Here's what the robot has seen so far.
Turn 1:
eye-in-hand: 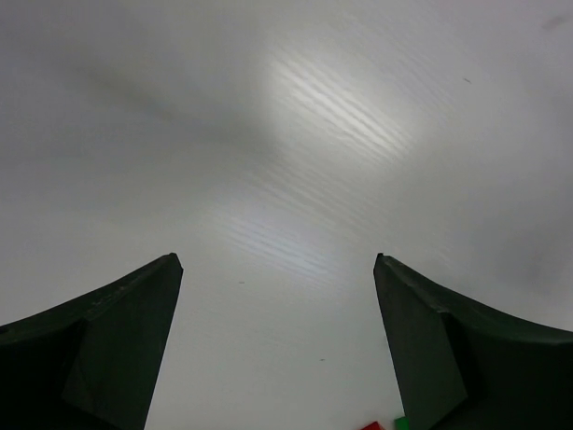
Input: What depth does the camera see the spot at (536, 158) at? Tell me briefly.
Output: Estimated at 257 mm.
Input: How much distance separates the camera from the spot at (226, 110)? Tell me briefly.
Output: Depth: 200 mm.
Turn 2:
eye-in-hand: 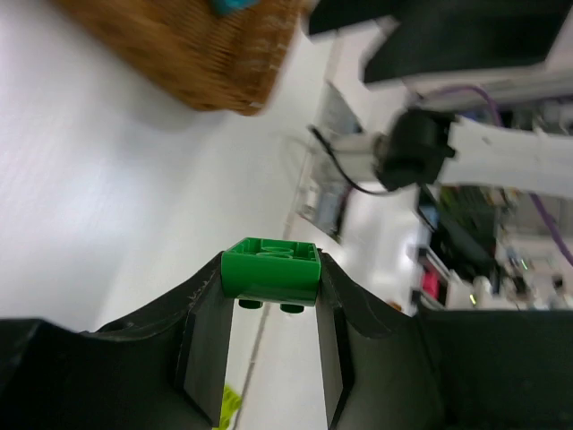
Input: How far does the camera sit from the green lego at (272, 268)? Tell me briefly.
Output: 119 mm.
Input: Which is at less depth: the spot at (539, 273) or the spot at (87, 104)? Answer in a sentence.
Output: It looks like the spot at (87, 104) is nearer.
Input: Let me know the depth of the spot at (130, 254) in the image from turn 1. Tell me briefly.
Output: Looks like 229 mm.
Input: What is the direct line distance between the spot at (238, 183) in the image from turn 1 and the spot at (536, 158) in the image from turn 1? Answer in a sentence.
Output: My estimate is 212 mm.
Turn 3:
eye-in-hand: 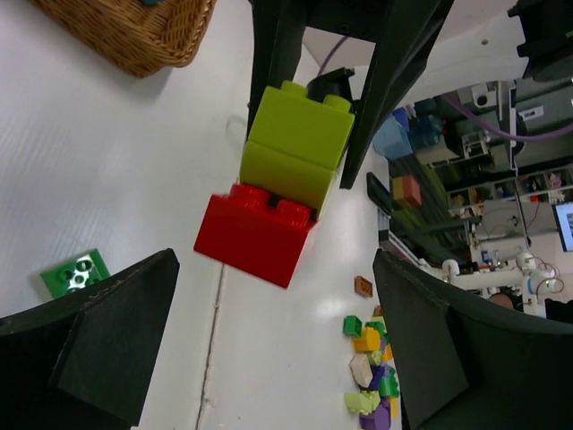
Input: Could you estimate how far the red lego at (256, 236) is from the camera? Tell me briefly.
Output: Estimated at 105 mm.
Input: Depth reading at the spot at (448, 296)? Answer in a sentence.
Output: It's roughly 93 mm from the lens.
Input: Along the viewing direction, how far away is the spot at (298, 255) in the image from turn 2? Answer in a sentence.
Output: I'd estimate 143 mm.
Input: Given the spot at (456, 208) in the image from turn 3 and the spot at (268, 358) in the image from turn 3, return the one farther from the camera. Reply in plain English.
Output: The spot at (456, 208) in the image from turn 3, by depth.
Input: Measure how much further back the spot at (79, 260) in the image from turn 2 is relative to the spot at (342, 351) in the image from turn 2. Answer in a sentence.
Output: It's 171 mm deeper.
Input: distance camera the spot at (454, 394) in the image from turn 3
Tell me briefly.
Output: About 78 mm from the camera.
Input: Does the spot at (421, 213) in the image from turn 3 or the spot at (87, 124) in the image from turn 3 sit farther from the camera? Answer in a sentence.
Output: The spot at (421, 213) in the image from turn 3 is deeper.
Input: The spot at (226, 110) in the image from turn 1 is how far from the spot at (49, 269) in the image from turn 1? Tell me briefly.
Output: Roughly 145 mm.
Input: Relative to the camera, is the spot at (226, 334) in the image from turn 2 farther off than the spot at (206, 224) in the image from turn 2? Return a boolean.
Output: False
